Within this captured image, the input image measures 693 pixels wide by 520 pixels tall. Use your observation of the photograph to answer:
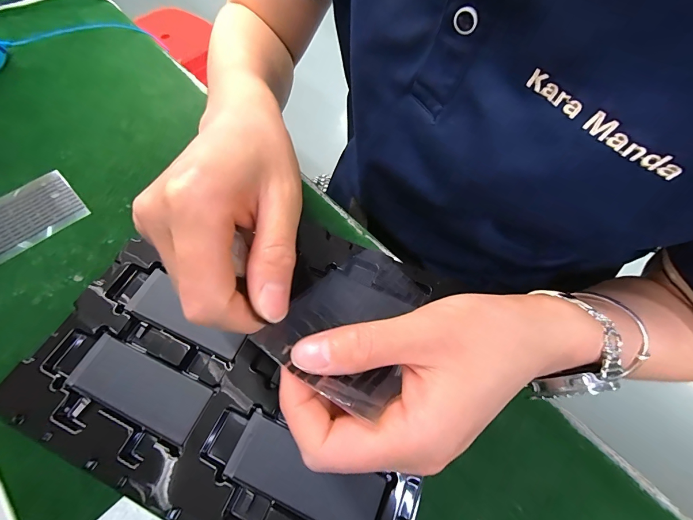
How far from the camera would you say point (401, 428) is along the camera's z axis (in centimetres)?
12.5

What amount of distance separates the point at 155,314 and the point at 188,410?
0.255 ft

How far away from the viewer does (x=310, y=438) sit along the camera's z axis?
0.13 metres

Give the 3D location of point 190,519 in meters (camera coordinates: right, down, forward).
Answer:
(-0.093, 0.155, 0.197)

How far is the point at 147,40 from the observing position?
0.42 m

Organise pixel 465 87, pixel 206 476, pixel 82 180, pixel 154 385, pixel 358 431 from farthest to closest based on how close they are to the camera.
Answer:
pixel 82 180, pixel 154 385, pixel 206 476, pixel 465 87, pixel 358 431

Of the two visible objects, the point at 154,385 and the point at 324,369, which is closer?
the point at 324,369

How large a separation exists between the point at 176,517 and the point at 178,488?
0.02 meters

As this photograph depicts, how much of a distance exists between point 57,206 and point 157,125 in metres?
0.13

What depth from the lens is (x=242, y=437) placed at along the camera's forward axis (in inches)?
8.45

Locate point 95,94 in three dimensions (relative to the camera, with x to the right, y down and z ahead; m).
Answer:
(-0.282, -0.186, 0.372)

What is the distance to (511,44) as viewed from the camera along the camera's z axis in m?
0.15

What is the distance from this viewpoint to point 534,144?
0.549 feet

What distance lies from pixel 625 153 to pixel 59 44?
589mm

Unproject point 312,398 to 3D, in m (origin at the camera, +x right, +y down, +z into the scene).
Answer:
(-0.014, 0.057, 0.136)

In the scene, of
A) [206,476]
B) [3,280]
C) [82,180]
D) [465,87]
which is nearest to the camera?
[465,87]

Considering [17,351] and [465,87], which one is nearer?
[465,87]

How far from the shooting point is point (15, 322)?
249mm

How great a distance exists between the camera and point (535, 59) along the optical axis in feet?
0.49

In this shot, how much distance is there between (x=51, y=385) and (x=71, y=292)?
0.08 meters

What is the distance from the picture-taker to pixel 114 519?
0.20 m

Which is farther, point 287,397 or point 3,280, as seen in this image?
point 3,280

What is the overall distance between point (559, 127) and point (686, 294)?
0.16 meters
